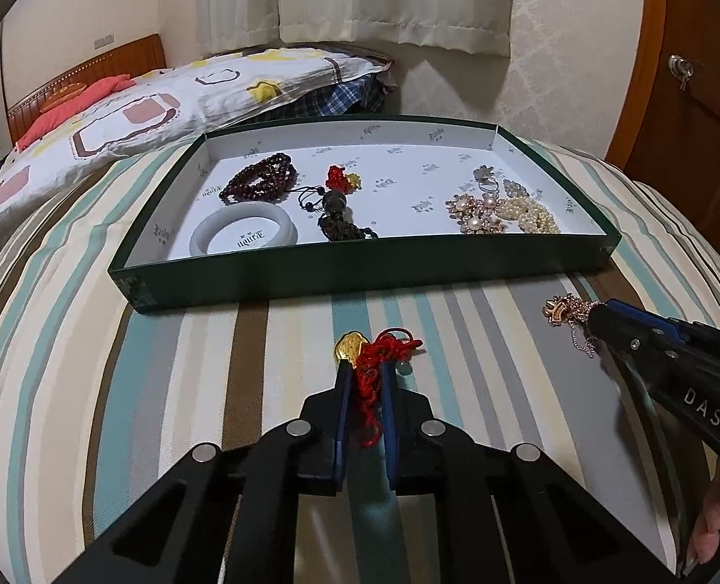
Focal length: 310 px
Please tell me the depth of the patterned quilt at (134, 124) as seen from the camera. About 43.0 centimeters.
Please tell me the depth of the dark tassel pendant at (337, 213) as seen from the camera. About 18.9 centimeters.
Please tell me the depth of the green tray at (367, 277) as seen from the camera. About 15.5 centimeters.
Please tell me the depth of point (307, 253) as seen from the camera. About 13.5 centimeters.
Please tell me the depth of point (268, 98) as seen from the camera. About 59.2 centimeters.
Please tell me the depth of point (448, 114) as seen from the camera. About 81.5 centimeters.
